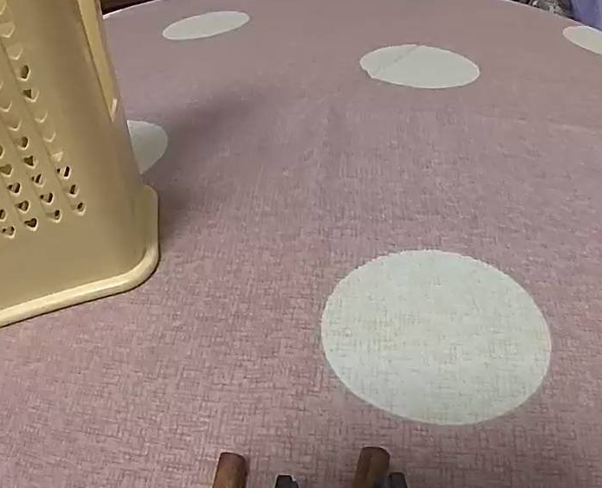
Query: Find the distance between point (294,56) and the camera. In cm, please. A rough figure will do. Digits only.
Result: 33
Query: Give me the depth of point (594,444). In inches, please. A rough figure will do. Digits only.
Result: 5
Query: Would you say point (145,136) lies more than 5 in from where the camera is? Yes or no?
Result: yes
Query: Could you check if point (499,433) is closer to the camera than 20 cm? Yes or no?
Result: yes
